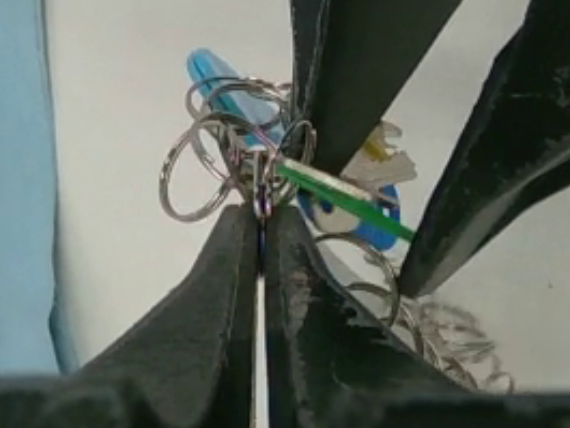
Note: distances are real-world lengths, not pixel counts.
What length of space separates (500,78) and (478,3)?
239 mm

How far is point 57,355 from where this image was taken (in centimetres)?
41.6

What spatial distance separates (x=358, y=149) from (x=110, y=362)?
0.097m

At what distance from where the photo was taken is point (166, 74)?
425mm

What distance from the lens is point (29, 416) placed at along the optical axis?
0.113ft

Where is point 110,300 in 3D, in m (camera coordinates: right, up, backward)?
(-0.086, -0.041, -0.419)

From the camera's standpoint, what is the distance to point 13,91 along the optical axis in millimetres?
468

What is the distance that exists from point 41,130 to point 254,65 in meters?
0.137

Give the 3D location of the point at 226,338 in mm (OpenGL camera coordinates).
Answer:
(-6, -13, -89)

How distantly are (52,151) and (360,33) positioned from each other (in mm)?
342

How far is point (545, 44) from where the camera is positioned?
104 millimetres

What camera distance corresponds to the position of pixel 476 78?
1.102ft

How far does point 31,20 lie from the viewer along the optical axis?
1.564 ft

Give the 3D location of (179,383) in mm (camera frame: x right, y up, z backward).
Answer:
(-9, -15, -77)

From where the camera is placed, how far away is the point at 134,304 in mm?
411

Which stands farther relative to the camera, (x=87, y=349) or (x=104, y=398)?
(x=87, y=349)

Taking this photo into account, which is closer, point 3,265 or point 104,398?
point 104,398

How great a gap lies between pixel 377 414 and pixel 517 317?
0.293 metres

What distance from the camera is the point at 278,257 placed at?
0.385 feet

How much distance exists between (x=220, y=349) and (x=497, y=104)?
0.188ft
